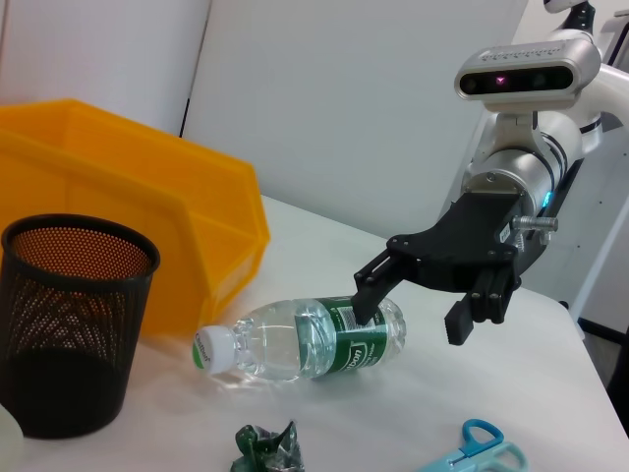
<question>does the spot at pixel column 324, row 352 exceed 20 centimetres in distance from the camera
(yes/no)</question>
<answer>yes</answer>
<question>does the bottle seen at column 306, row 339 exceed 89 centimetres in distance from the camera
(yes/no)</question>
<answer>no</answer>
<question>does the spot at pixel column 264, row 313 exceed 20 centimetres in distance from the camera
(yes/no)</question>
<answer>yes</answer>
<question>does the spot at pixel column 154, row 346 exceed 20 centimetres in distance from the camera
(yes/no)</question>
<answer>yes</answer>
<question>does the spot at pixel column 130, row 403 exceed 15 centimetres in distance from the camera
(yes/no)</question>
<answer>yes</answer>
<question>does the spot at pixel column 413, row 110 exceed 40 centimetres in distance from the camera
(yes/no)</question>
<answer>yes</answer>
